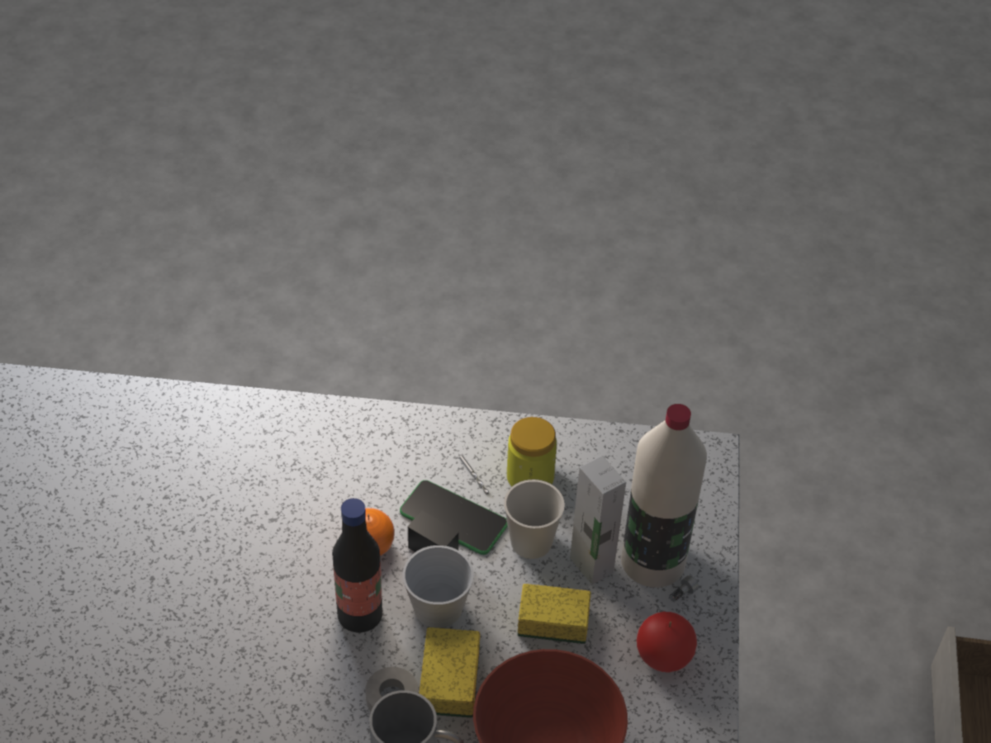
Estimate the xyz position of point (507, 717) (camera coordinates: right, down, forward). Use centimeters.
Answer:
(1.5, 43.2, 201.0)

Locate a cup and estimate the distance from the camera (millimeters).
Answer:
[533, 517], 2210 millimeters

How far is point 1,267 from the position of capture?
134.42 inches

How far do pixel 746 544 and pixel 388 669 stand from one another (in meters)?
1.116

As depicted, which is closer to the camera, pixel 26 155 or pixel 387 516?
pixel 387 516

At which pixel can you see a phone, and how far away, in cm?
(457, 515), 222.3 cm

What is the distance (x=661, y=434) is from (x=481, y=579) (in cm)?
35.3

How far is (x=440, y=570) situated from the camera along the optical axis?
2129mm

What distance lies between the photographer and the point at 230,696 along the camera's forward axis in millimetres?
2035

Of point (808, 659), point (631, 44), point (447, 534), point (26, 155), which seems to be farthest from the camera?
point (631, 44)

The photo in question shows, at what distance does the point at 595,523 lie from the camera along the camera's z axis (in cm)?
206.9

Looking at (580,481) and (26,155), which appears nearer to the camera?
(580,481)

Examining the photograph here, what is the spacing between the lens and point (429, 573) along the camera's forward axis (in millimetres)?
2128

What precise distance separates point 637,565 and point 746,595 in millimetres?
826

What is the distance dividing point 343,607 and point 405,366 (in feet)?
4.026

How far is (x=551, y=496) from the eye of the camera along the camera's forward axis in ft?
7.125

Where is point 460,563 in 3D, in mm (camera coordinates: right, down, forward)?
(-46, 251, 2105)

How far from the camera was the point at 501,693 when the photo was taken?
2.007 metres

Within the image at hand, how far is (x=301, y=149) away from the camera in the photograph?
3692mm
